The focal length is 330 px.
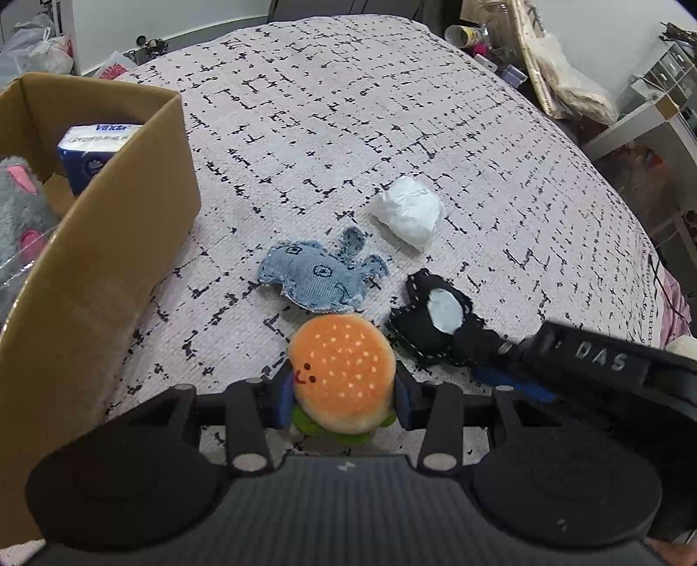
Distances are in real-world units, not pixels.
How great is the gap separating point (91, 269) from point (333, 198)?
157 mm

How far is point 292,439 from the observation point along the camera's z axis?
0.145 meters

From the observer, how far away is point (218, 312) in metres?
0.167

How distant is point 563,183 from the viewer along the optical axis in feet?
1.097

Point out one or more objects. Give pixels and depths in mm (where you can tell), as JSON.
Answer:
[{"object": "patterned bedspread", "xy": [349, 109], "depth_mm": 259}, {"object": "blue denim plush", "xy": [320, 277], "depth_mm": 168}, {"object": "tissue pack", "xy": [94, 146], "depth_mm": 99}, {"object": "orange plush burger", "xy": [342, 375], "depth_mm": 121}, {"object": "open cardboard box", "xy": [109, 244], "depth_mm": 94}, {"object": "grey plush", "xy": [20, 218]}]

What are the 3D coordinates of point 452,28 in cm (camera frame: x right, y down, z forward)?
(24.3, -59.2, 52.3)

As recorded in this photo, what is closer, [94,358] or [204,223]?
[94,358]

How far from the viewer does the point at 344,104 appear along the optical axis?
10.33 inches

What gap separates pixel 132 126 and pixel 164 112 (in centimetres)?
3.1

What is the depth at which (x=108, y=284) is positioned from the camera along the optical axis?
0.329 ft

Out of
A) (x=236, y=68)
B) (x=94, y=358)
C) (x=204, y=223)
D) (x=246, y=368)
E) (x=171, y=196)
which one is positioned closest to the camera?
(x=94, y=358)

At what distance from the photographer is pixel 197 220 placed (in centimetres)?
18.5

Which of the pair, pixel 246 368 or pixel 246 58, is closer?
pixel 246 368

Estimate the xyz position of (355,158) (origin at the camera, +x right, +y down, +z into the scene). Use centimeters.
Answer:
(0.8, -9.9, 23.1)

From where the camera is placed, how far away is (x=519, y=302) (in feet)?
0.708

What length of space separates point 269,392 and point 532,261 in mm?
234

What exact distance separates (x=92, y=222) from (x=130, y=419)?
0.063 m

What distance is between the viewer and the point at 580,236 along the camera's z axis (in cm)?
29.3
